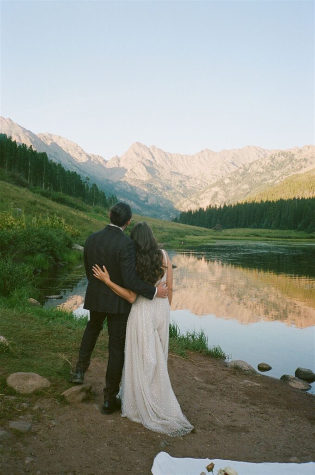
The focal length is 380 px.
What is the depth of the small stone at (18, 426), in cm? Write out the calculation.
Edges: (8, 423), (31, 427)
Physical span ≈ 31.4 cm
Span in the image = √((31 − 8)² + (427 − 423)²) = 23 px
Distance = focal length × physical span / span in the image = 380 × 31.4 / 23 = 518.8 cm
